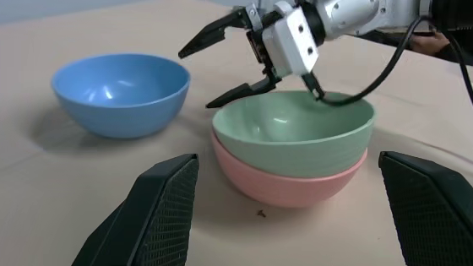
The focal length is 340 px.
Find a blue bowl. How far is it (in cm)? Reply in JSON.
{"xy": [121, 94], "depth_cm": 39.9}
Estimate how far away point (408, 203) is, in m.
0.09
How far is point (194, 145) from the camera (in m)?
0.35
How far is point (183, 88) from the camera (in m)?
0.34
